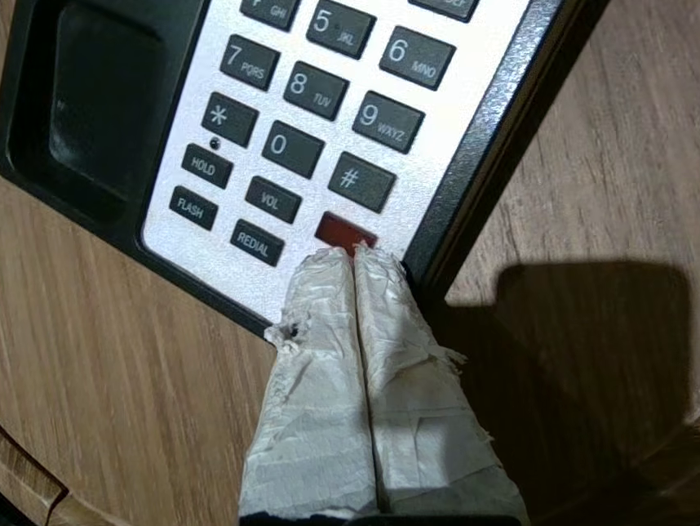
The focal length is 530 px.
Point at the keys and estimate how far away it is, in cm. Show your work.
Pixel: (307, 101)
Endpoints: (307, 110), (323, 71)
Span in the image = √((323 - 307)² + (110 - 71)²) = 42 px
Physical span ≈ 1.0 cm
Depth = focal length · physical span / span in the image = 530 · 1.0 / 42 = 12.6 cm
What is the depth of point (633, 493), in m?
0.14
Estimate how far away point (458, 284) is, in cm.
15.2
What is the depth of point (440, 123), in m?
0.12
